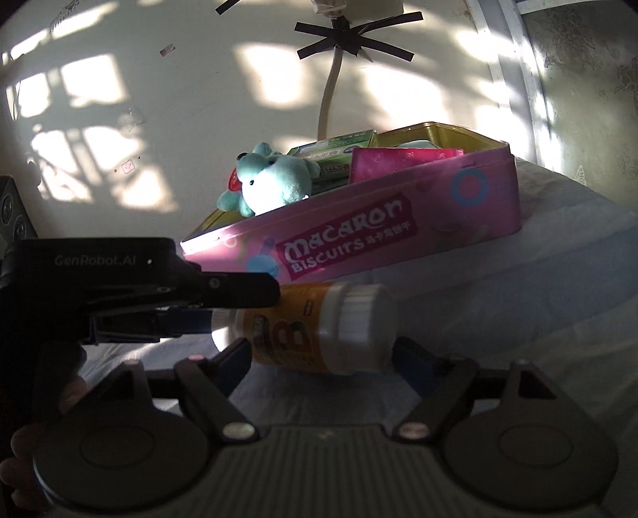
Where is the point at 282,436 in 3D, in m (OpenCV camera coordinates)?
(-0.009, 0.034, 0.054)

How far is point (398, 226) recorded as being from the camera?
219 mm

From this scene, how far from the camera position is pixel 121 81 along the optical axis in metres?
0.412

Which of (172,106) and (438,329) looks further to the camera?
(172,106)

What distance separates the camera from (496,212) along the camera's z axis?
203 mm

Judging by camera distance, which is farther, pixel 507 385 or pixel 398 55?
pixel 398 55

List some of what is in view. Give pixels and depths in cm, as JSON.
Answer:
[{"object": "orange vitamin bottle", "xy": [319, 327], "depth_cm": 12.4}]

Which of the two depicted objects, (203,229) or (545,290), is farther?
(203,229)

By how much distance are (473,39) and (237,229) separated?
55.8 centimetres

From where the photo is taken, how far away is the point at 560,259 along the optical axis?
0.164 m

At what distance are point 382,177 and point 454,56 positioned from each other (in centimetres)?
43.9

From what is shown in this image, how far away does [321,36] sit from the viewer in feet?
1.300

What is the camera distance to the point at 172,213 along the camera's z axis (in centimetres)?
58.4

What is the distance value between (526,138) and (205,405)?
0.635 m

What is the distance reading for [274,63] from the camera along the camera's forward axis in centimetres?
42.6

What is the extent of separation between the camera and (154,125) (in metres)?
0.476

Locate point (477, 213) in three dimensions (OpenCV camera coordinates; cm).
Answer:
(11.7, -4.7, 20.5)

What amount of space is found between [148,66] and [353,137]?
0.459m
